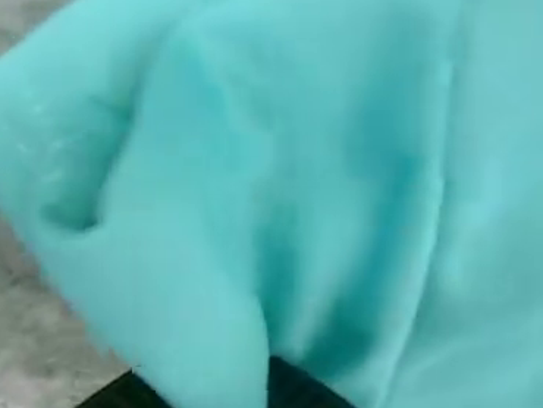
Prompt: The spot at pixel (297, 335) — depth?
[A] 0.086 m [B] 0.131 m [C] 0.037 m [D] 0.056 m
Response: B

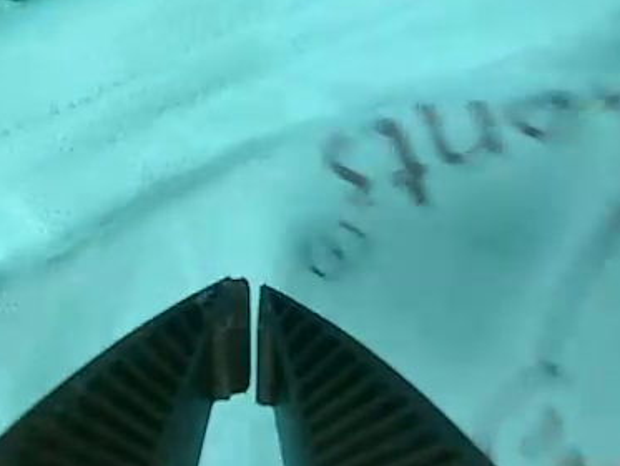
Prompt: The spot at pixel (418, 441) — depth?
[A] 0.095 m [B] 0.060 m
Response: A

